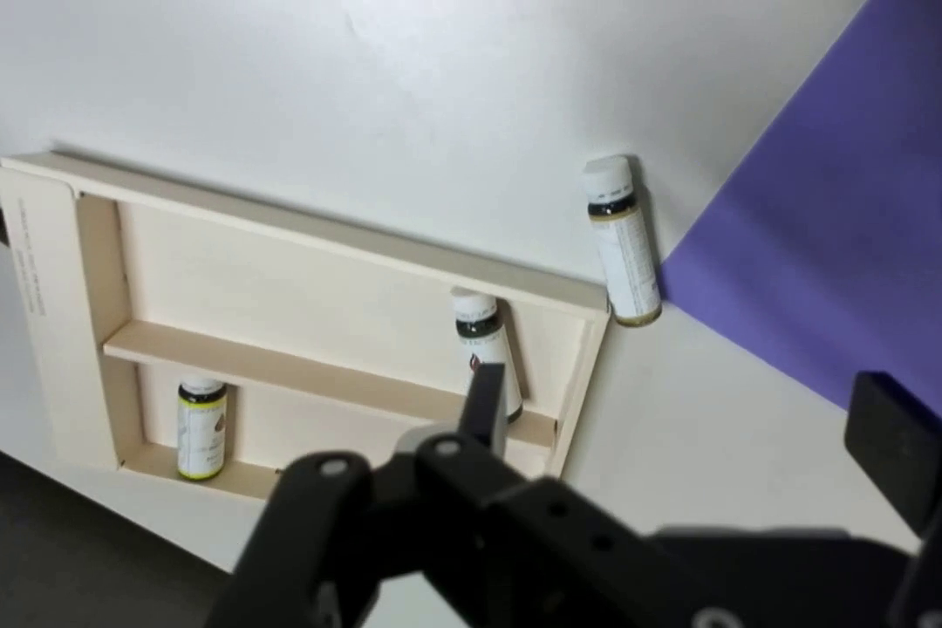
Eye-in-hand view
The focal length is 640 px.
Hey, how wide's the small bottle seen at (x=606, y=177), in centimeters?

approximately 2.3 cm

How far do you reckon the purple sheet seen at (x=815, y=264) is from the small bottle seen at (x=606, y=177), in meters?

approximately 0.115 m

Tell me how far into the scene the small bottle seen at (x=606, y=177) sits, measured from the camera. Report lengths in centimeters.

approximately 28.1 cm

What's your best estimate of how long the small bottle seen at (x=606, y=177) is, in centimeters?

approximately 8.1 cm

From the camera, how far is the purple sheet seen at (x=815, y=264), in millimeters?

approximately 313 mm

